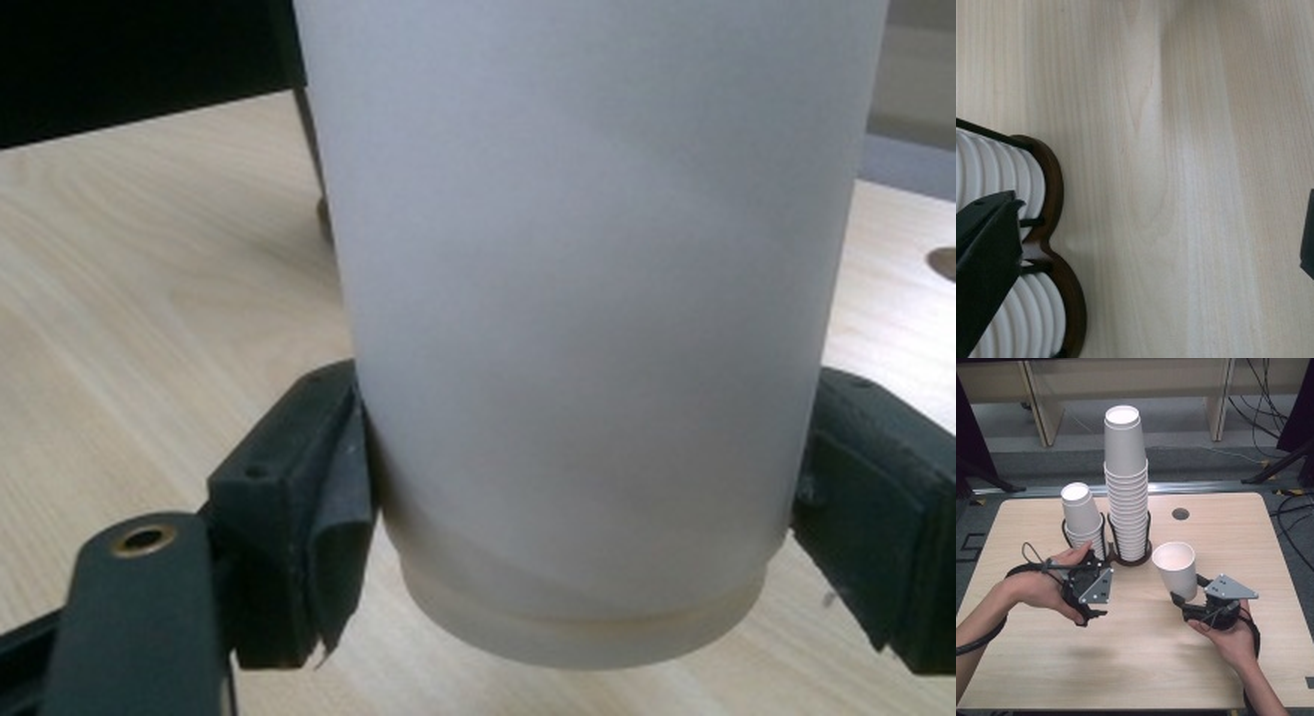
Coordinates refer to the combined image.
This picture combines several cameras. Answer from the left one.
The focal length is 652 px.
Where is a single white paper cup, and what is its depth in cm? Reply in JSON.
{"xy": [590, 269], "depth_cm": 5.7}
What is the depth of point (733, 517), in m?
0.073
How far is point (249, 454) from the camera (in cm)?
6.7
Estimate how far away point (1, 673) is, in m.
0.056
